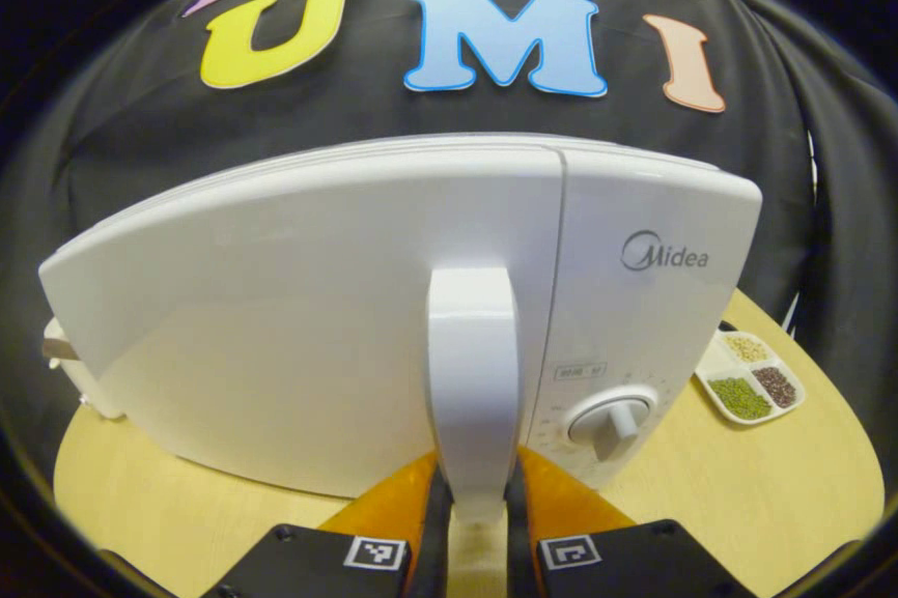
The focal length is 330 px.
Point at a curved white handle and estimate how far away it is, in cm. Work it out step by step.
Position in the image: (472, 301)
Endpoints: (428, 394), (518, 394)
Apparent size = 518 - 428 = 90 px
Real size ~ 2.1 cm
Depth = focal length * real size / apparent size = 330 * 2.1 / 90 = 7.7 cm
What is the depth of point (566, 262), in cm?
8.6
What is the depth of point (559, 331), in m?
0.100
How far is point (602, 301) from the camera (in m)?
0.094
